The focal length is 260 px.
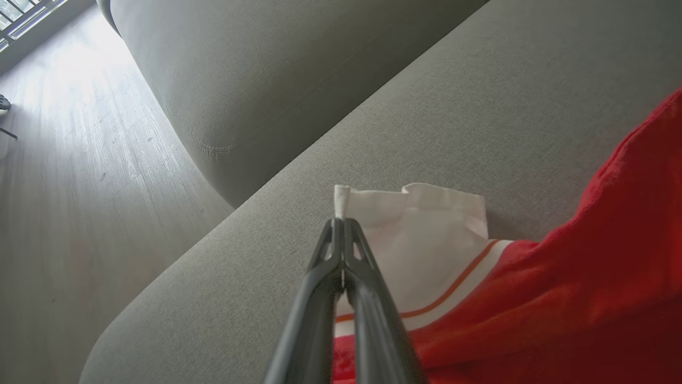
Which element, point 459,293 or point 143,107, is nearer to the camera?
point 459,293

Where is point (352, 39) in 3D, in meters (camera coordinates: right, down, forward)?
(0.015, -0.237, 0.374)

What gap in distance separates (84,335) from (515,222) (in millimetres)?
1083

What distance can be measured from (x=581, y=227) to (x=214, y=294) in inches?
10.23

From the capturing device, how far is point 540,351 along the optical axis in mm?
134

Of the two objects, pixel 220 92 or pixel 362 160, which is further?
pixel 220 92

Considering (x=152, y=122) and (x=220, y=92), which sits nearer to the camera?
(x=220, y=92)

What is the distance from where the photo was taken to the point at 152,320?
232mm

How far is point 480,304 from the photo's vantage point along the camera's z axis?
5.67 inches

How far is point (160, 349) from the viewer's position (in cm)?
21.1

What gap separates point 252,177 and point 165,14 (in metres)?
0.474

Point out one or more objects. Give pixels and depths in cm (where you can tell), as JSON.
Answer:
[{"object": "sofa armrest", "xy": [240, 80], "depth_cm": 36.9}, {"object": "white sleeve", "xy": [425, 224]}]

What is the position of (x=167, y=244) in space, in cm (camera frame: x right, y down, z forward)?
(-51.7, 12.3, 76.0)

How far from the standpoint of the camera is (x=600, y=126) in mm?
176

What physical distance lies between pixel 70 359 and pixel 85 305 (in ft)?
0.485

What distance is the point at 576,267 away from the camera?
14.0 cm

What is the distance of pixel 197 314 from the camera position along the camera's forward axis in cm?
21.4

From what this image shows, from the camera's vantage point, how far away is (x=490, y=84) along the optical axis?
0.723 ft
